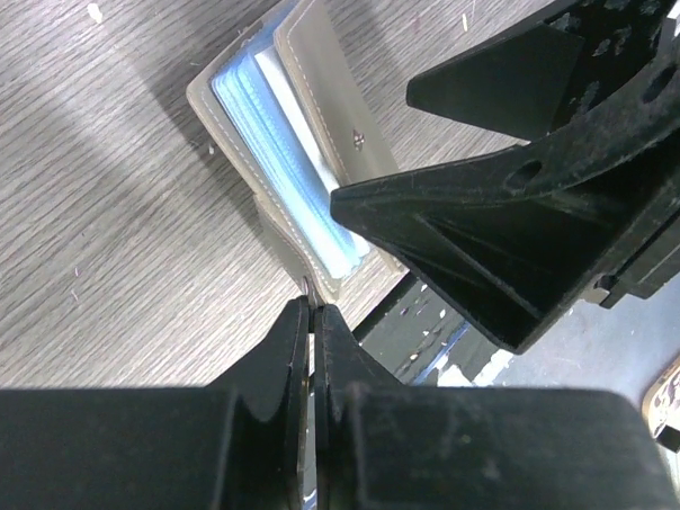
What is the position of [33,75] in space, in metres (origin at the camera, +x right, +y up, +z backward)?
(-0.101, 0.059, -0.154)

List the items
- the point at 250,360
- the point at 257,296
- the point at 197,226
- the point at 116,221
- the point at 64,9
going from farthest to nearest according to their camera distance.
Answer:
the point at 257,296, the point at 197,226, the point at 116,221, the point at 64,9, the point at 250,360

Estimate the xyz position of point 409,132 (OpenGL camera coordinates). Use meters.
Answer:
(0.036, 0.065, -0.259)

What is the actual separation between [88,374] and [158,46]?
13.0 centimetres

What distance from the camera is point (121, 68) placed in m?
0.168

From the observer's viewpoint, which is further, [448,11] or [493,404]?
[448,11]

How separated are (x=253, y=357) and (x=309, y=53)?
0.112 m

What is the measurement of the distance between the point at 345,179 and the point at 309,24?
5.5cm

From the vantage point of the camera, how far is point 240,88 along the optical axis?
0.154m

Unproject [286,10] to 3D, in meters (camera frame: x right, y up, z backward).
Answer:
(-0.020, 0.090, -0.177)

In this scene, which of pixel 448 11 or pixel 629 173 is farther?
pixel 448 11

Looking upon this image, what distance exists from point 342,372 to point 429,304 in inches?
8.79

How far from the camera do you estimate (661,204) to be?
0.096 meters

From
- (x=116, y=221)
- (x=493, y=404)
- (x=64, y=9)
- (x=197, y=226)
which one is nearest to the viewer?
(x=493, y=404)

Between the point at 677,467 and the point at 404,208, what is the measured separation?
0.733 meters

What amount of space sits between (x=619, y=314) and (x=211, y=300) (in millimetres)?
419

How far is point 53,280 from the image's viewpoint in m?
0.173

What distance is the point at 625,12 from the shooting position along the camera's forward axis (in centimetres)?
15.9

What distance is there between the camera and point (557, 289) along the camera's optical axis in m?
0.136

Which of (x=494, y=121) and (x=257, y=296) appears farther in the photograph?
(x=257, y=296)

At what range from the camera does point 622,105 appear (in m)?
0.096

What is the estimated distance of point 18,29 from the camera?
5.83 inches

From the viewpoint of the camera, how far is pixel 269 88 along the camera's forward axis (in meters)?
0.157
